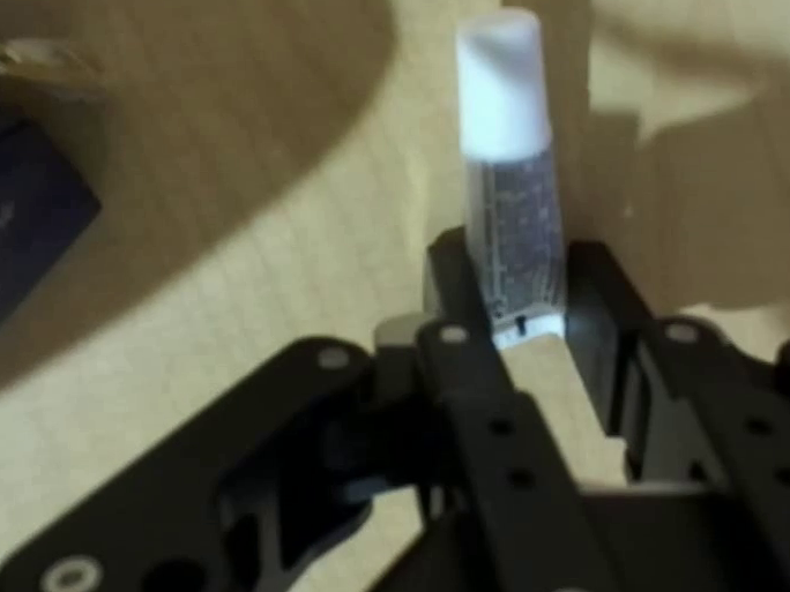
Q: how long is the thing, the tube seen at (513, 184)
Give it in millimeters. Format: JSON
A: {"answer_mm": 62}
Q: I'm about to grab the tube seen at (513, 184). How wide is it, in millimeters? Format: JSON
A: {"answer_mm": 16}
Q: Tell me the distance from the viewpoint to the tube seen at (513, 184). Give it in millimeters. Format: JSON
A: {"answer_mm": 152}
